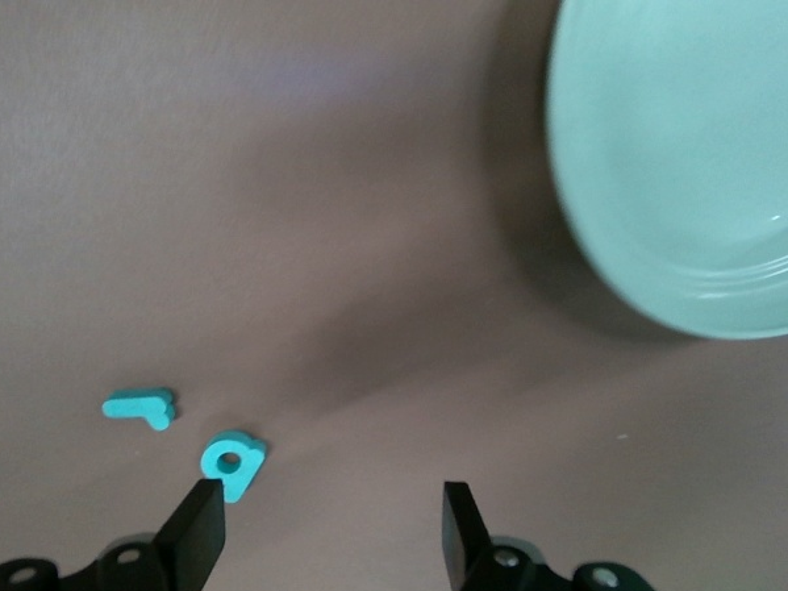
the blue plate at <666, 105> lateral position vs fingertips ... right 0.121 meters
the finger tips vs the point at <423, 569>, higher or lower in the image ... higher
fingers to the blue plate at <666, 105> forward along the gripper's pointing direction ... 0.038 meters
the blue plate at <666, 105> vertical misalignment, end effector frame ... up 0.135 meters
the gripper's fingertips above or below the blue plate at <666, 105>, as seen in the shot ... below
